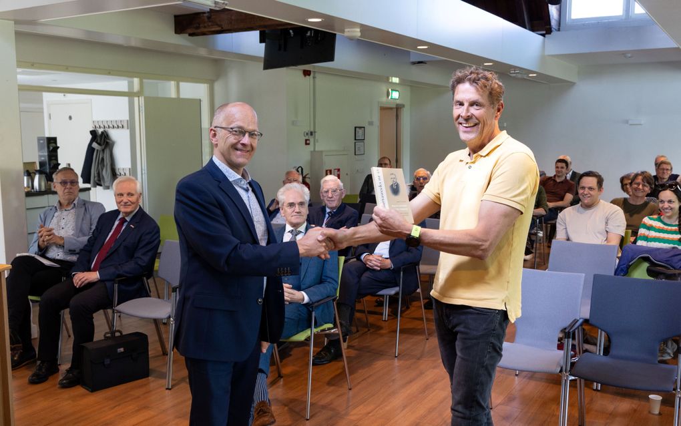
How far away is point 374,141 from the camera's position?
12.7m

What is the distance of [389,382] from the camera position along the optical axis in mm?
4449

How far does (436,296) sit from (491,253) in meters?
0.30

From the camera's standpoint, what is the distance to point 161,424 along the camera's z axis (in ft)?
12.4

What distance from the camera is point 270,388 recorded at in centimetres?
432

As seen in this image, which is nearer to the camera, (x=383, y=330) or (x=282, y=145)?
(x=383, y=330)

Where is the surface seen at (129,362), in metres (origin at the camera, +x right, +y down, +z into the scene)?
(-1.52, 1.08, 4.49)

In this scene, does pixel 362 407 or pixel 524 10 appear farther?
pixel 524 10

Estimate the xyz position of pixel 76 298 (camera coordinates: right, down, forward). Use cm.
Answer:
(-195, 63, 459)

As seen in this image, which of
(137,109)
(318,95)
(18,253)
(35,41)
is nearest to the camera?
(18,253)

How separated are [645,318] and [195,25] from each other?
5.70 metres

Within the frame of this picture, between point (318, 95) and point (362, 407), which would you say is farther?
point (318, 95)

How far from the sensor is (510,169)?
210 centimetres

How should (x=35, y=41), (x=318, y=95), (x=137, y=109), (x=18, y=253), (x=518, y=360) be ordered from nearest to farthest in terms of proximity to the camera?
(x=518, y=360) → (x=18, y=253) → (x=35, y=41) → (x=137, y=109) → (x=318, y=95)

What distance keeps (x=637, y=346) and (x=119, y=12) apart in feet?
18.7

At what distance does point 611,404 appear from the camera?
403 cm

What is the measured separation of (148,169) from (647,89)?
9.29m

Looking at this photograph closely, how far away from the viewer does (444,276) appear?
89.3 inches

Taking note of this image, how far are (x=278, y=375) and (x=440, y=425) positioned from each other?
4.44ft

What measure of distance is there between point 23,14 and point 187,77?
4549 mm

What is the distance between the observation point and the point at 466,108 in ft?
7.07

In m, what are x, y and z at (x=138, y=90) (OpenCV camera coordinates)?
(-2.87, -1.74, 8.81)

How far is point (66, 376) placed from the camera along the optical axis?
442 centimetres
